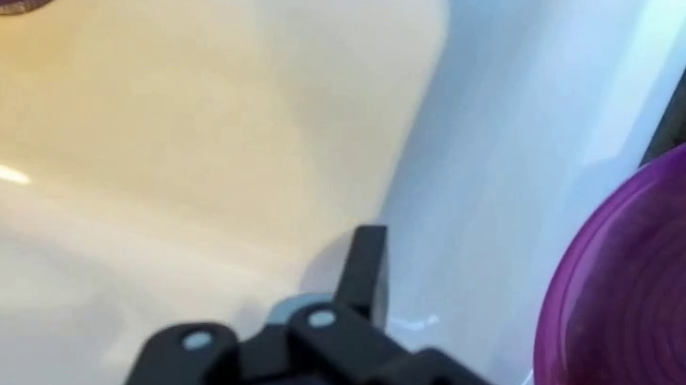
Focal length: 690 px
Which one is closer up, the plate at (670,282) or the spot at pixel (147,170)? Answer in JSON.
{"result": "plate at (670,282)"}
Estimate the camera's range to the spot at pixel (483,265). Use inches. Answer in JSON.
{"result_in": 17.0}
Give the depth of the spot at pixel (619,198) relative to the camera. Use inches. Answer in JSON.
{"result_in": 11.1}
